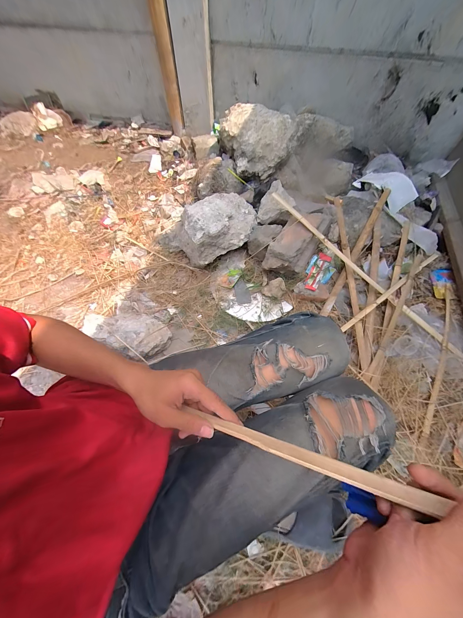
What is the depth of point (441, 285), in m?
0.93
